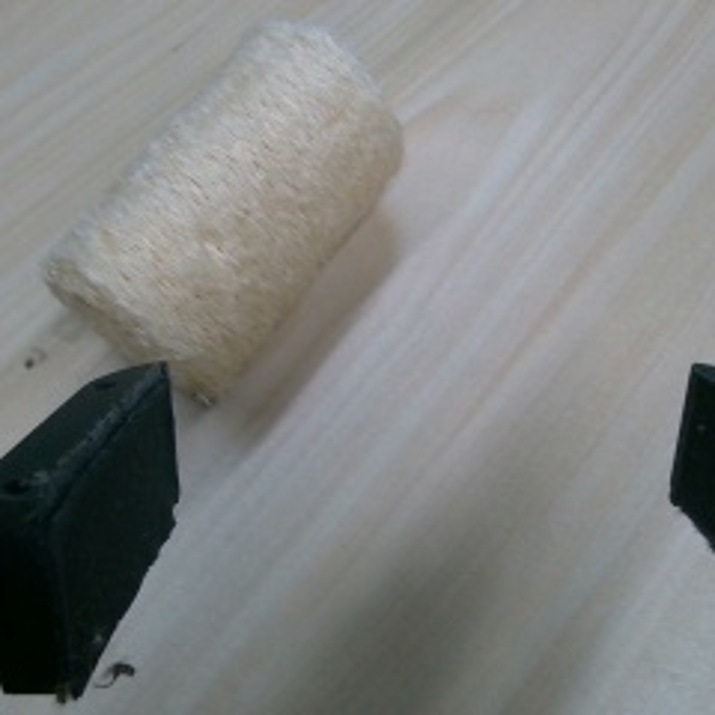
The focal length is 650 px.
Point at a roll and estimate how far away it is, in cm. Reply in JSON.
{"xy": [230, 224], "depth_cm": 13.5}
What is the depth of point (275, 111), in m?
0.140
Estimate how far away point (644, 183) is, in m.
0.184
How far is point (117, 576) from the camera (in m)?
0.077
